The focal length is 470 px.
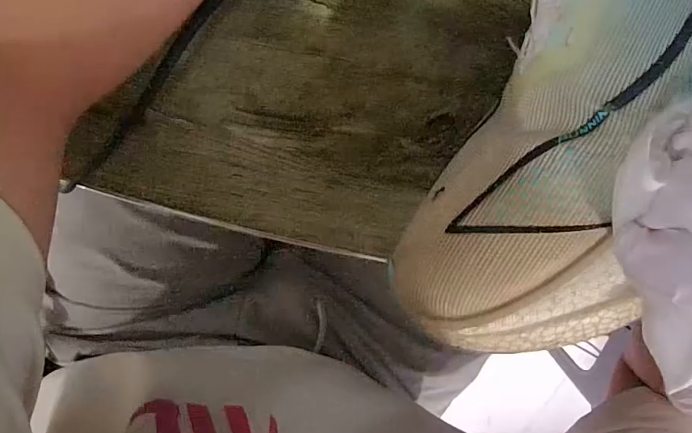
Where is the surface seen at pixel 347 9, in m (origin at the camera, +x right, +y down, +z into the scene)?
(0.000, -0.087, 0.185)

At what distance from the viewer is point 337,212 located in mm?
231

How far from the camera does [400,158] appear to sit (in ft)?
0.72

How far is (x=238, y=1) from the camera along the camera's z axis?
0.18 meters

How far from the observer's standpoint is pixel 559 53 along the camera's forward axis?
0.398 ft

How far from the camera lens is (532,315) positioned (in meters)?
0.13

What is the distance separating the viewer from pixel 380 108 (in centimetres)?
20.8

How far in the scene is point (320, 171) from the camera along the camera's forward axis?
0.22 m

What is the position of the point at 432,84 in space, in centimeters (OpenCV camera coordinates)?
(3.9, -5.9, 20.3)

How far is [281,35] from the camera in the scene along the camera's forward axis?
18.8 cm

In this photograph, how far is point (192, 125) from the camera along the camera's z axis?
20.4 cm
